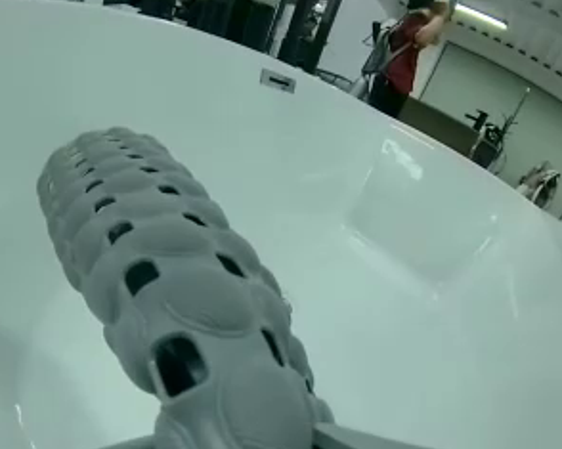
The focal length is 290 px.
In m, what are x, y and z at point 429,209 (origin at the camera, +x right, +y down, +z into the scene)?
(0.497, -0.061, 0.941)

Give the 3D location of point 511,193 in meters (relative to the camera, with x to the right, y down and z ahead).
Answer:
(0.745, -0.122, 0.833)

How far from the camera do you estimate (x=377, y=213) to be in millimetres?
1009

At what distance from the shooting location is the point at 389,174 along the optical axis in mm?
996

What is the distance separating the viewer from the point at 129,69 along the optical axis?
0.293 m

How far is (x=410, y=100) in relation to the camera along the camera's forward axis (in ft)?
5.354

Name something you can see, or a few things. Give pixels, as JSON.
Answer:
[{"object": "bath mat", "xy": [148, 256]}]

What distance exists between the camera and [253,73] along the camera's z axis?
458 millimetres

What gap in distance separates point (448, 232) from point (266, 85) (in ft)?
2.489

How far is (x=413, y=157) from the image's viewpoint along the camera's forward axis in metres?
0.966

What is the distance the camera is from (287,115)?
570 millimetres

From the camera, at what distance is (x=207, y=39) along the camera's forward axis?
36.3 cm
